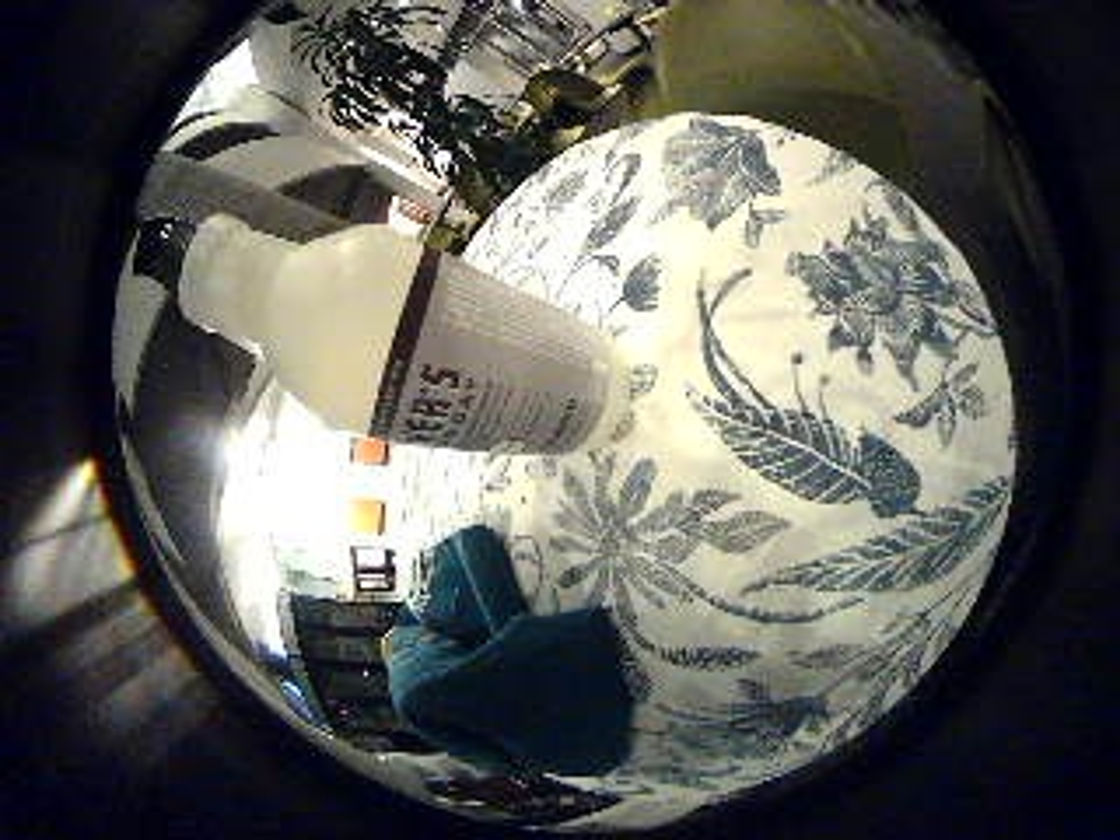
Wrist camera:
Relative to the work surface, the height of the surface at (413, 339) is 0.109 m.
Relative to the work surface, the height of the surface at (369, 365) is 0.119 m.
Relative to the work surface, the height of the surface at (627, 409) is 0.000 m.
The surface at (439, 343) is 0.102 m above the work surface.
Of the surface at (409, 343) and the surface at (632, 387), the surface at (632, 387) is lower.
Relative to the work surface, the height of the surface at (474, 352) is 0.090 m.
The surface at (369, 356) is 0.120 m above the work surface.
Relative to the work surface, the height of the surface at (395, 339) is 0.114 m.
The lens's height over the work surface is 0.121 m.
